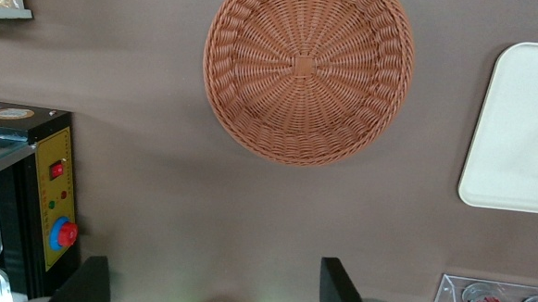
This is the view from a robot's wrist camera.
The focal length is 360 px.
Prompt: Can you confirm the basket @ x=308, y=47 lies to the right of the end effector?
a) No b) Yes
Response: b) Yes

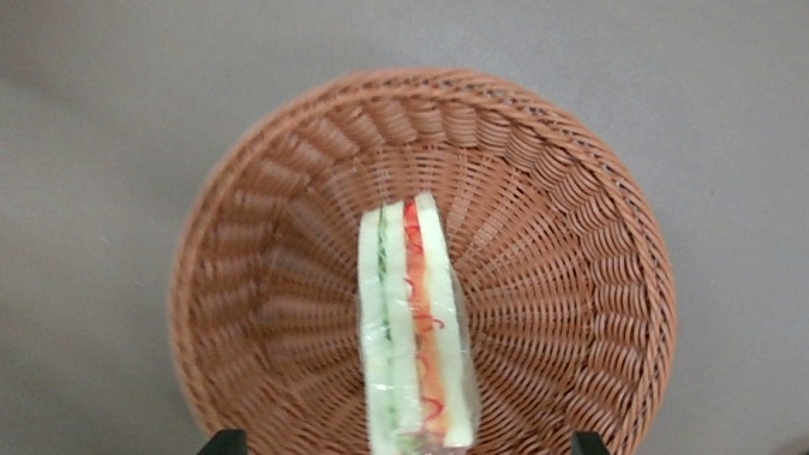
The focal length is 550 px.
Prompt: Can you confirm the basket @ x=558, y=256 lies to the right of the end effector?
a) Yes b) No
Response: a) Yes

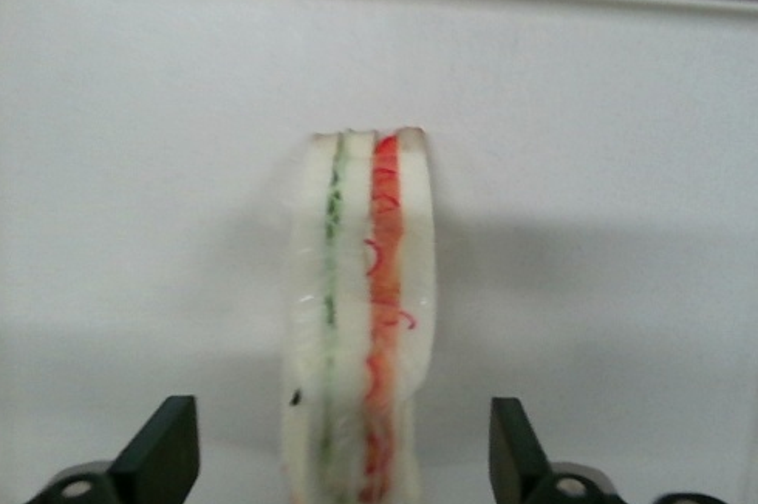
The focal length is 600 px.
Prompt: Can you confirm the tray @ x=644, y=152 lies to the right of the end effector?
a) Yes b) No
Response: a) Yes

